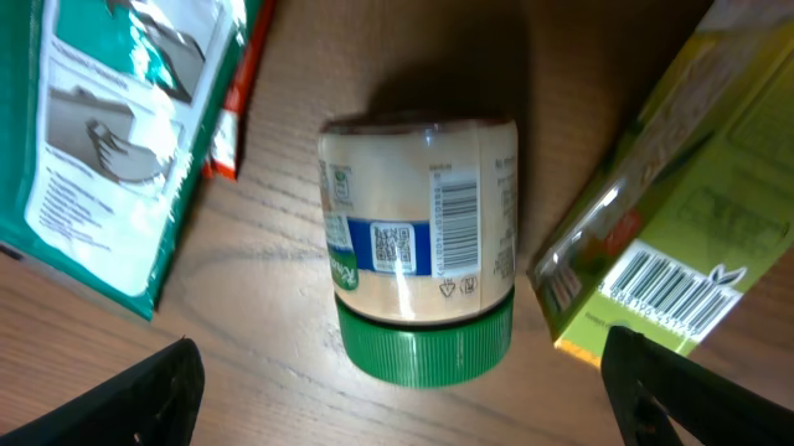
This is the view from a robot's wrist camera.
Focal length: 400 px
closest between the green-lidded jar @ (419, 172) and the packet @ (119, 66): green-lidded jar
